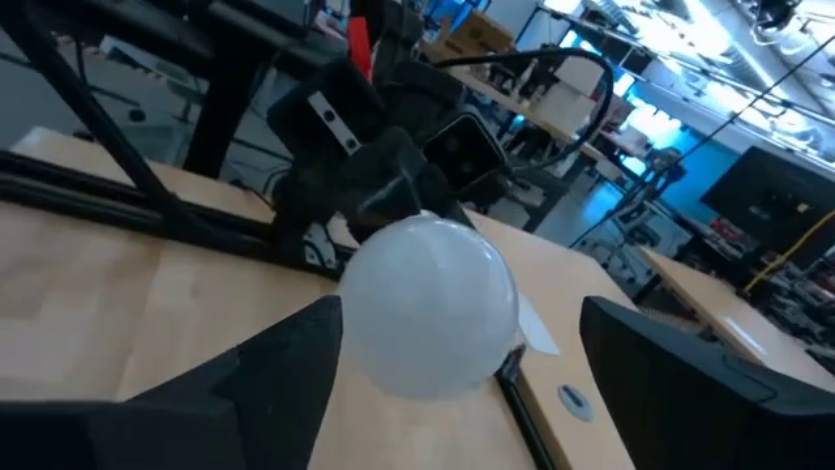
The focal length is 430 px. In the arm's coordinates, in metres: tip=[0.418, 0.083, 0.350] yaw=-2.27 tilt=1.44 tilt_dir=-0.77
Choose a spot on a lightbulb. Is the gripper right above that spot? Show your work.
Lightbulb: pixel (424, 307)
Where the gripper would land: below the image
Gap right in the image ≈ 0.002 m
Gap up in the image ≈ 0.028 m
Image right, in the arm's axes = (cos(yaw), sin(yaw)) = (cos(-2.27), sin(-2.27)) = (-0.644, -0.765)
Image up, in the arm's axes = (-sin(yaw), cos(yaw)) = (0.765, -0.644)
Move = gap right × image right + gap up × image up = 0.002 × (-0.644, -0.765) + 0.028 × (0.765, -0.644) = (0.020, -0.020) m
New position = tip + move = (0.418, 0.083) + (0.020, -0.020) = (0.438, 0.063) m
Distance to move = √(0.020² + (-0.020)²) = 0.028 m
Lined up (within 0.02 m)? 0.028 ≥ 0.02, so no
